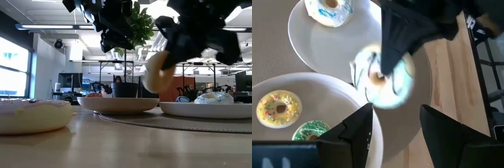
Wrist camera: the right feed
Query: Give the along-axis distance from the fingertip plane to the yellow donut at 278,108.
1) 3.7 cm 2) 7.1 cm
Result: 2) 7.1 cm
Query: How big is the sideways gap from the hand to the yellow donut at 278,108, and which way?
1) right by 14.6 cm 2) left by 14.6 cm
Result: 2) left by 14.6 cm
